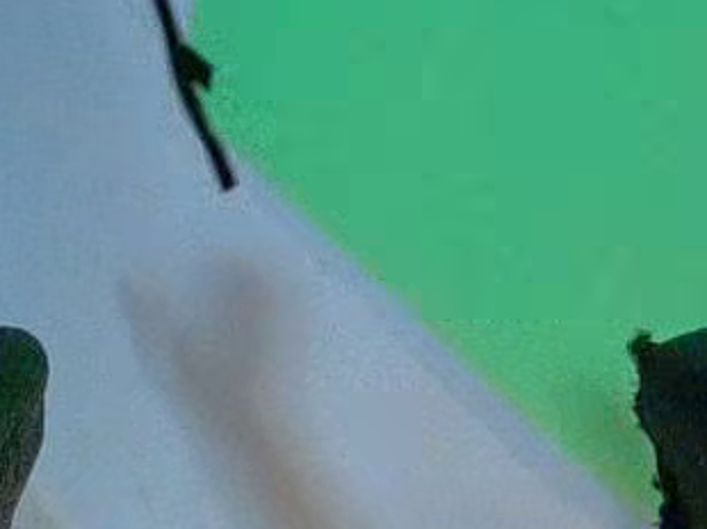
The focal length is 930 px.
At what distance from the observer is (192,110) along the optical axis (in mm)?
534

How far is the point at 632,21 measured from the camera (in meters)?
0.341

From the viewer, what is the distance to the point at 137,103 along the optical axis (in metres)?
0.574

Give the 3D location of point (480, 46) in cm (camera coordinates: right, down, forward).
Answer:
(5.1, -8.9, 38.5)

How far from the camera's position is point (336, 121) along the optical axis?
1.488 ft

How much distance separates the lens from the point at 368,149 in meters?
0.442

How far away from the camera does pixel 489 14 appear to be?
379mm

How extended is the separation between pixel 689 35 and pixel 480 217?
4.54 inches

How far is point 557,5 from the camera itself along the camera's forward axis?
35.9 cm

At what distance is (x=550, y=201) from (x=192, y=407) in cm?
33.8

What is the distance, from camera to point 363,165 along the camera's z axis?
447 millimetres

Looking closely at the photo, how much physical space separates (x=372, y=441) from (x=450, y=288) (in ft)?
0.376

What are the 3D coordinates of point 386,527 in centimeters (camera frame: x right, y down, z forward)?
(1.7, 14.5, 51.1)

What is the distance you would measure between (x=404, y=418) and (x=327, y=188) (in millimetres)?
124

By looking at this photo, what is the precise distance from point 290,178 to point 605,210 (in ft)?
0.595

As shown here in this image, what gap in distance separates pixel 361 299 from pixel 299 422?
0.355ft

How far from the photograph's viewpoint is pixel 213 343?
0.588 metres

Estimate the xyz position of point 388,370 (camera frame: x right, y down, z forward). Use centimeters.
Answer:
(1.7, 5.4, 47.5)
